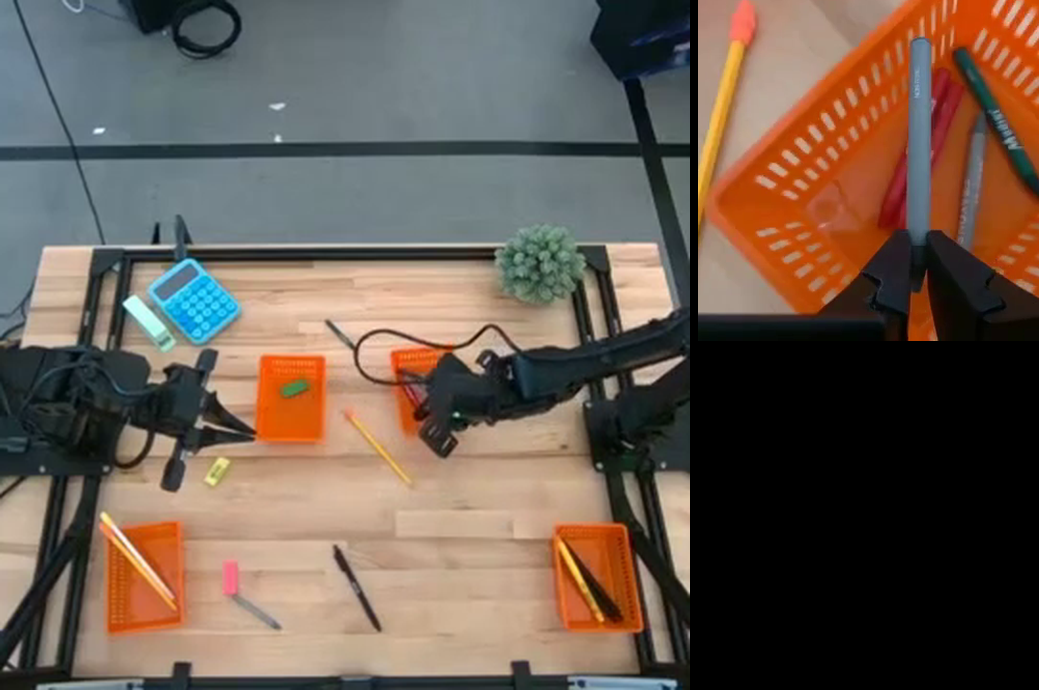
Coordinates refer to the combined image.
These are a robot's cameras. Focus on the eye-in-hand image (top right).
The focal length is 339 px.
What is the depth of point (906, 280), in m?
0.07
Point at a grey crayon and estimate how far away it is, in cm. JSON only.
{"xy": [920, 137], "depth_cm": 11.3}
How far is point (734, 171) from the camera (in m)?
0.12
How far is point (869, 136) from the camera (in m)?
0.18
